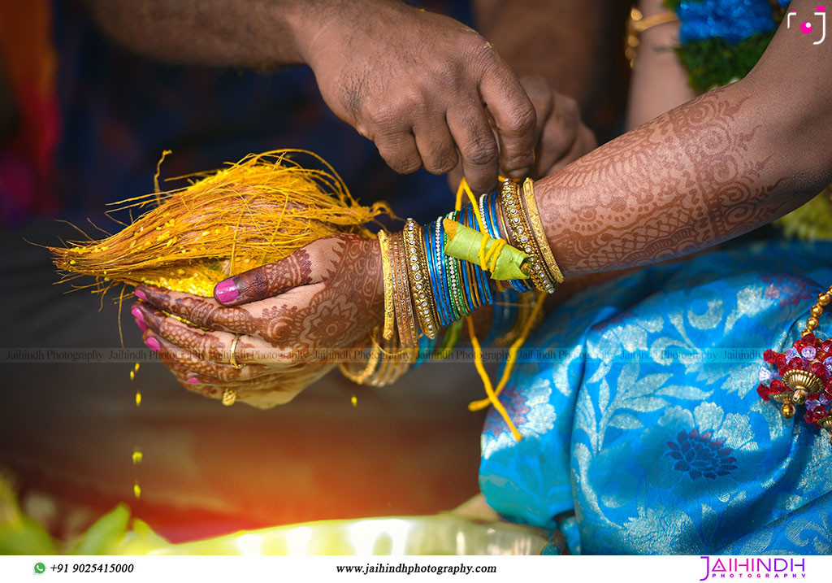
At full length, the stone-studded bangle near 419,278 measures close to 2.6in.
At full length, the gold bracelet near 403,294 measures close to 2.5in.
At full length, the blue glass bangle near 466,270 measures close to 2.3in.
